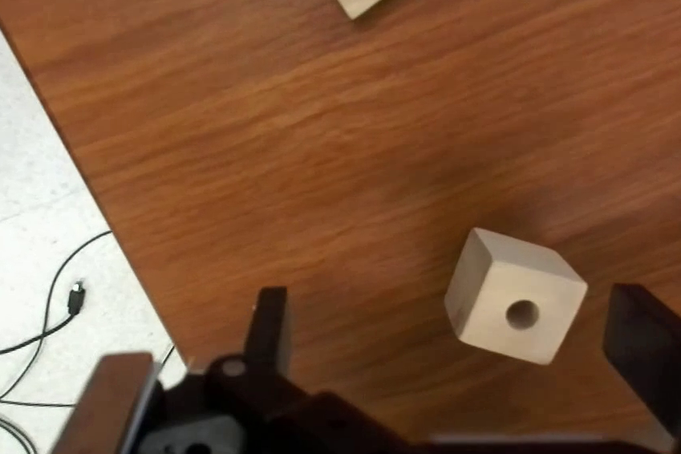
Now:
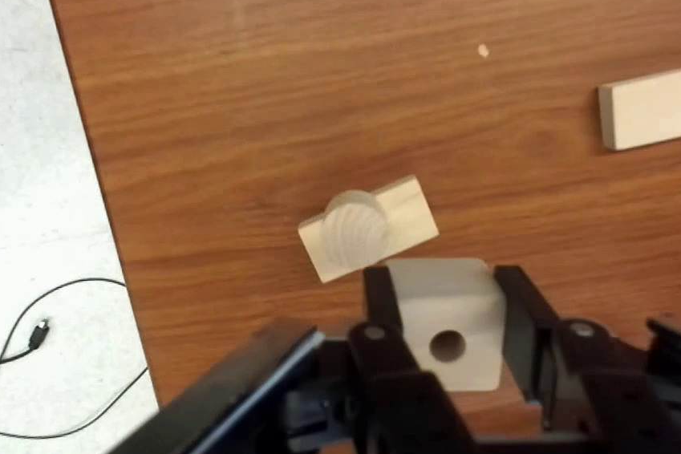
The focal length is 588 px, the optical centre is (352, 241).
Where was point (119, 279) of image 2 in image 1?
hidden
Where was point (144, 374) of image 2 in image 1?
hidden
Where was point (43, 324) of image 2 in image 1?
[78, 287]
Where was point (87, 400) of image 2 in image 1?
hidden
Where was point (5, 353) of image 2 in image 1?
[47, 324]
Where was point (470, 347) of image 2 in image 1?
moved
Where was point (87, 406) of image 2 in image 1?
hidden
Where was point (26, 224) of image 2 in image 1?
[33, 184]
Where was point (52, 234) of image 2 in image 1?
[62, 190]
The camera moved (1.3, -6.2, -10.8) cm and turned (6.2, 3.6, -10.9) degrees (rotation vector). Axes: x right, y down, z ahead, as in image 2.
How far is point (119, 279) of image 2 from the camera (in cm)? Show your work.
In image 1: hidden, so can't triangulate
Estimated depth: about 106.5 cm
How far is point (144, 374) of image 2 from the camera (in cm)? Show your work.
In image 1: hidden, so can't triangulate
Estimated depth: about 111.6 cm
